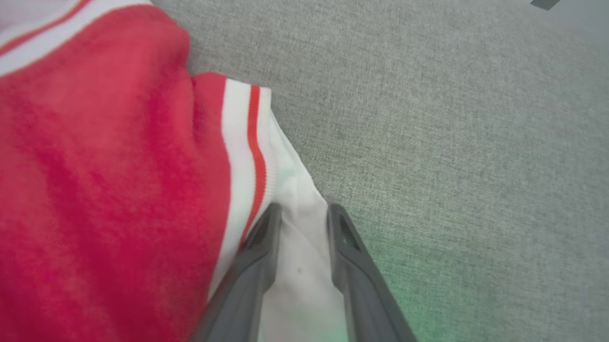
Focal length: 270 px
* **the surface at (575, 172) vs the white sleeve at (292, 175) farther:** The surface at (575, 172).
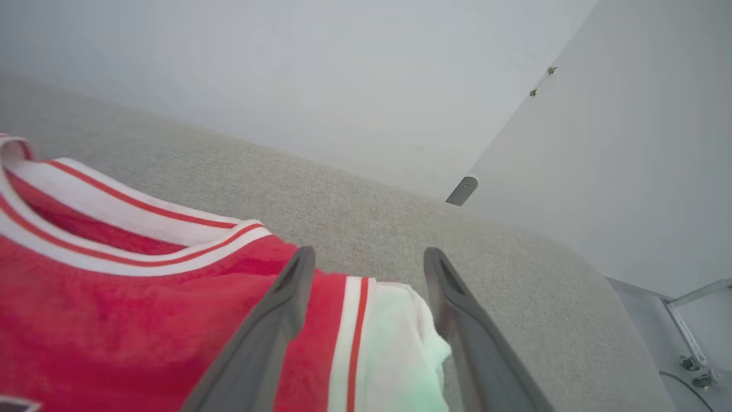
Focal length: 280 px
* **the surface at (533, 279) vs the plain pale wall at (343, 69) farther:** The plain pale wall at (343, 69).
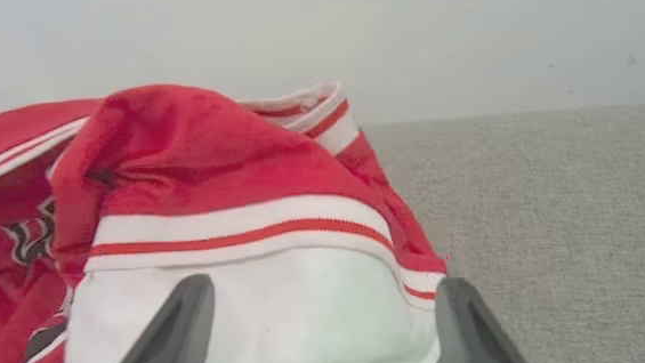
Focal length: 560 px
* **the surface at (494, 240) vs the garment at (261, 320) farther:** The surface at (494, 240).
